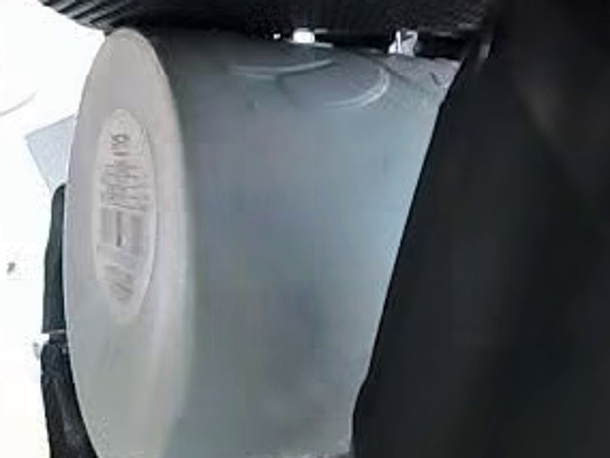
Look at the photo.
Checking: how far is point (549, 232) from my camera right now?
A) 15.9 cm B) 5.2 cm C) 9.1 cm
B) 5.2 cm
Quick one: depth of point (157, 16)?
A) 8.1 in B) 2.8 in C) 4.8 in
B) 2.8 in
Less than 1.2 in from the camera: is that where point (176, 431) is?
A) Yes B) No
B) No
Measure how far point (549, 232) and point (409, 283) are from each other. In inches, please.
0.6 in
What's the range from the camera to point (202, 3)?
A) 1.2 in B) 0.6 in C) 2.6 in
C) 2.6 in
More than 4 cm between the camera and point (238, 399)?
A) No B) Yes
B) Yes
